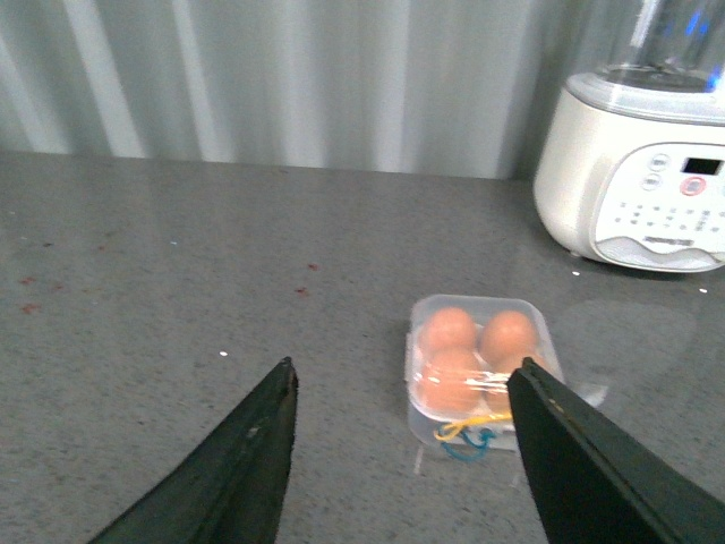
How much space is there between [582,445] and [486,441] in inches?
9.45

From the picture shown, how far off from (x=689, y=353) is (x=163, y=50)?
0.754 meters

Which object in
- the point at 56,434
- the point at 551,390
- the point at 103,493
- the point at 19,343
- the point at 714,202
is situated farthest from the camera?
the point at 714,202

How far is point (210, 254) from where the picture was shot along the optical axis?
1.728 feet

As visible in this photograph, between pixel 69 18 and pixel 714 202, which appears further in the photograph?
pixel 69 18

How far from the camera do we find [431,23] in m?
0.605

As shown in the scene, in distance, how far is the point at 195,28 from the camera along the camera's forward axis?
639 mm

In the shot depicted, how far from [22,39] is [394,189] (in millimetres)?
602

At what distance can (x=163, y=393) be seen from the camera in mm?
352

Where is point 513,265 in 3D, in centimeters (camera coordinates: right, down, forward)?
(17.4, -1.5, 51.8)

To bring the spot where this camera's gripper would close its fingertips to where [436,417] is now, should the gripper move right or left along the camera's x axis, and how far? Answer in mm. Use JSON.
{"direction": "right", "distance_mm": 41}

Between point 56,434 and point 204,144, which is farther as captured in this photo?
point 204,144

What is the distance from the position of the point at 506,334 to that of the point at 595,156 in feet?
0.768

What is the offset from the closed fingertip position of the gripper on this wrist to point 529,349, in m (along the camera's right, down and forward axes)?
(0.111, 0.029, 0.221)

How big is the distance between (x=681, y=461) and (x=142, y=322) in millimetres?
450

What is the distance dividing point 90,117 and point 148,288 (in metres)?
0.438

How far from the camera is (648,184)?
42.7 centimetres

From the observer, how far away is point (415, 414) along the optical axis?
12.20 inches

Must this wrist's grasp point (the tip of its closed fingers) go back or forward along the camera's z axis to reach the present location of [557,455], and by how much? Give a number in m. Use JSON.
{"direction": "back", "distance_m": 0.023}

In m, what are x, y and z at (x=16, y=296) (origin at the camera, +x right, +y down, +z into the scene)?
(-0.349, 0.018, 0.453)

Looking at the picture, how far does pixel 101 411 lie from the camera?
1.105 ft

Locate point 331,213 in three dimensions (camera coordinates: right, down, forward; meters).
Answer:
(-0.041, -0.089, 0.621)

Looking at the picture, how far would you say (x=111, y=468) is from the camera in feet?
0.979

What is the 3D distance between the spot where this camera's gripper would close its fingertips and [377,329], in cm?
31.9

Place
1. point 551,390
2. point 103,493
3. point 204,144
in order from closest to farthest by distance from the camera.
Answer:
point 551,390, point 103,493, point 204,144

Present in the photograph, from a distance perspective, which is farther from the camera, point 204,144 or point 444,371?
point 204,144

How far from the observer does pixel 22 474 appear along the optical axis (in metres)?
0.295
